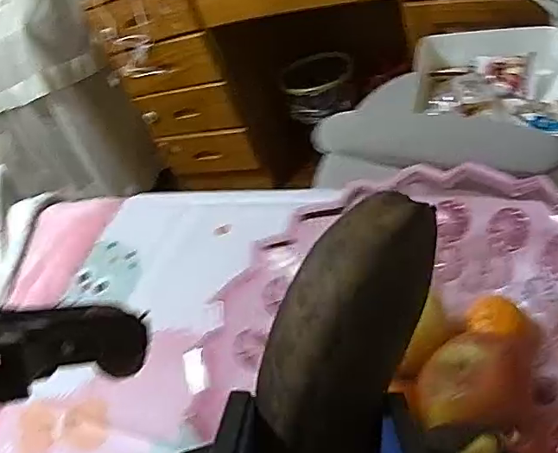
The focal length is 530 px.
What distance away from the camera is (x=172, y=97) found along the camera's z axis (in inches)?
56.87

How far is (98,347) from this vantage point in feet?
0.615

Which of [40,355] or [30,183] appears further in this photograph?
[30,183]

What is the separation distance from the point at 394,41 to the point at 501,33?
73.0 centimetres

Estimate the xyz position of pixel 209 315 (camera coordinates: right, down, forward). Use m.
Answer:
(-0.057, 0.072, 0.424)

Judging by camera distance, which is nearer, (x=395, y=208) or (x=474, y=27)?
(x=395, y=208)

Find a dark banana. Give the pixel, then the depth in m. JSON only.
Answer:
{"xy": [345, 357], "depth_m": 0.107}

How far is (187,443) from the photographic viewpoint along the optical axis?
1.132ft

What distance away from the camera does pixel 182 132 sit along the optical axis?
153.1cm

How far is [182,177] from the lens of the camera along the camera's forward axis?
1.680 m

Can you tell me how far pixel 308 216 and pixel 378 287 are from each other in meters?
0.259

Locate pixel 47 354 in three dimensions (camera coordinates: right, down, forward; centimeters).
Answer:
(-7.7, 4.1, 16.0)

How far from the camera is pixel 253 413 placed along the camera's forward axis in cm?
11.7

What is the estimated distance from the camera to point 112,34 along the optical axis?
1321mm

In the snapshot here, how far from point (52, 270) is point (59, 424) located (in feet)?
1.420

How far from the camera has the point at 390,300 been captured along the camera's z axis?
0.354 feet

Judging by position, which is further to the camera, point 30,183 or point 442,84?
point 30,183

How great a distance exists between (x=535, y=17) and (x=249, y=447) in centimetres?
107.3
